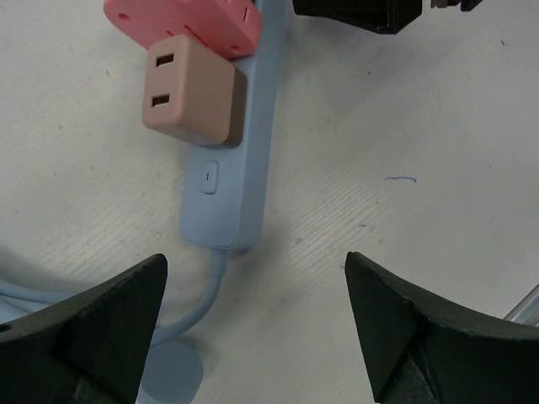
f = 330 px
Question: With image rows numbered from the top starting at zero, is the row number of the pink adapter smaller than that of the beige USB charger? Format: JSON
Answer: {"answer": "yes"}

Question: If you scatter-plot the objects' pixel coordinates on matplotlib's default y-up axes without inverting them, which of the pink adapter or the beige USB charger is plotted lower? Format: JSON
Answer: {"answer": "the pink adapter"}

